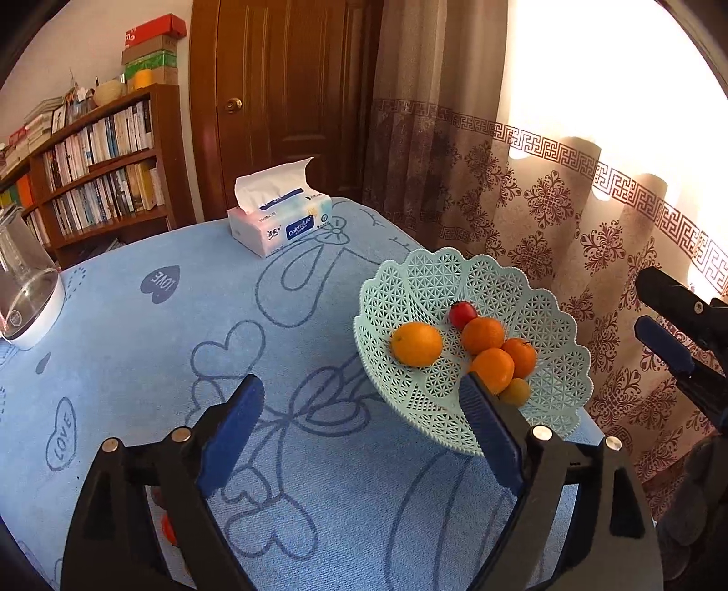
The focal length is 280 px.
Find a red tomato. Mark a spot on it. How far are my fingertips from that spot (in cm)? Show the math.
Where the fingertips would meet: at (360, 372), depth ~ 13.1 cm
Red tomato: at (463, 313), depth ~ 25.9 cm
Forward = object depth - fingertip depth = 25.9 - 13.1 = 12.8 cm
Right of the fingertips ~ 10.0 cm
Down from the fingertips ~ -2.2 cm
Total distance = sqrt(forward**2 + right**2 + down**2) = sqrt(12.8**2 + 10.0**2 + (-2.2)**2) = 16.4 cm
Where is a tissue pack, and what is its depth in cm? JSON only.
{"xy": [296, 214], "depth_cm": 35.2}
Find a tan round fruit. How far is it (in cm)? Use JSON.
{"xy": [517, 394], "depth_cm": 19.4}
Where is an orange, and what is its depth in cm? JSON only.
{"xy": [494, 364], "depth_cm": 20.0}
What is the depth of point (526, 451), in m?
0.062
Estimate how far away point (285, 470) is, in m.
0.163
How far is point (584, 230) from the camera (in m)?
0.365
